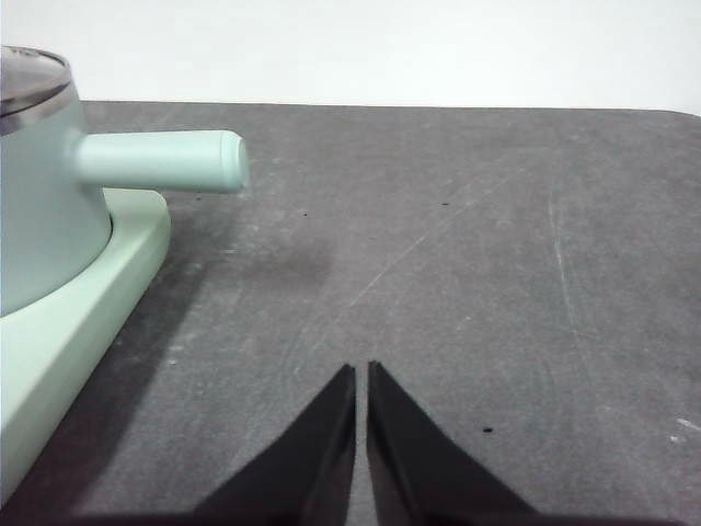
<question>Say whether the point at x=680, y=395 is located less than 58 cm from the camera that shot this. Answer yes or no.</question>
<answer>Yes</answer>
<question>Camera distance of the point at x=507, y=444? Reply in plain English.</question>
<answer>The camera is 24.2 cm from the point at x=507, y=444.</answer>
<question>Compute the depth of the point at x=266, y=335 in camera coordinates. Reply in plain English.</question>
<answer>Somewhere near 30.2 cm.</answer>
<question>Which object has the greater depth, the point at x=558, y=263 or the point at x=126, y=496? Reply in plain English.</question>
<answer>The point at x=558, y=263.</answer>
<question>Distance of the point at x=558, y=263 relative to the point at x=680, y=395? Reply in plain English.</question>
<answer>~12.8 cm</answer>
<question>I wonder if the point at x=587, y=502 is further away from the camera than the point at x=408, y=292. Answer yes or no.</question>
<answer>No</answer>
